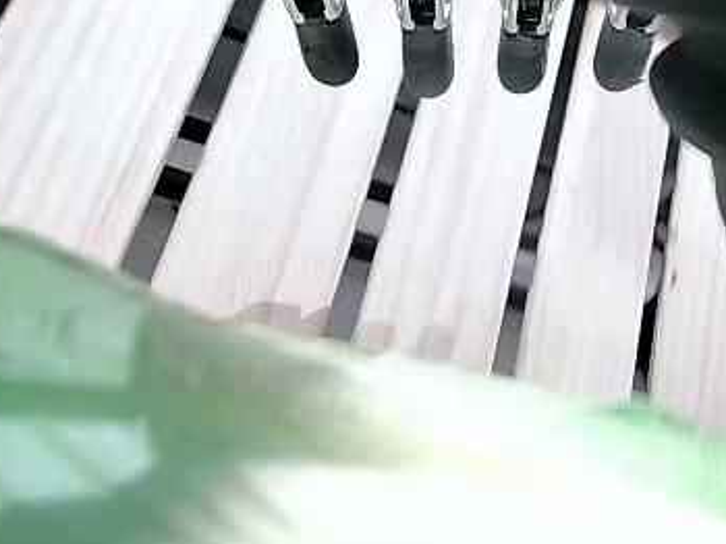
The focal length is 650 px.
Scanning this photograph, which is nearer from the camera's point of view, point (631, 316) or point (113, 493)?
point (113, 493)

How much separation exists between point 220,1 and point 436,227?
0.139m

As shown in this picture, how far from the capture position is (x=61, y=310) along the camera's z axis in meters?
0.253

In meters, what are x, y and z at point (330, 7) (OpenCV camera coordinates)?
(-0.007, -0.062, 0.153)

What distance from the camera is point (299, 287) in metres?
0.294

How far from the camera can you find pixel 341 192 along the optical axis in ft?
0.999

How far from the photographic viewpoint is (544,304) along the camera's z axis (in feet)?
1.080

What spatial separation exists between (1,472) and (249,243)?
4.45 inches

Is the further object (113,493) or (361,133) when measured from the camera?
(361,133)

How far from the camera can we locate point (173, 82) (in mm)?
287

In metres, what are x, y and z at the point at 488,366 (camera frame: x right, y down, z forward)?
(0.061, 0.046, 0.315)

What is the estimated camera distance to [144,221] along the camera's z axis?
27.7 centimetres

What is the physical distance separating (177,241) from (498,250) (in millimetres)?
148

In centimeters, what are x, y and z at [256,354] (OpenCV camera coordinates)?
(-4.0, 3.1, 26.5)

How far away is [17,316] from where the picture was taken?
9.75 inches

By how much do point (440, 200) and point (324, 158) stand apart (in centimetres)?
5.9

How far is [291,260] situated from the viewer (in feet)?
0.965

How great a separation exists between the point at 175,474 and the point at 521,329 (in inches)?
6.61

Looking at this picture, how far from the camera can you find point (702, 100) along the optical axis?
6.3 centimetres

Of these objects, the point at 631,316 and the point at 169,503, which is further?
the point at 631,316

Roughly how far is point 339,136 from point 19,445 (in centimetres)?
16.8
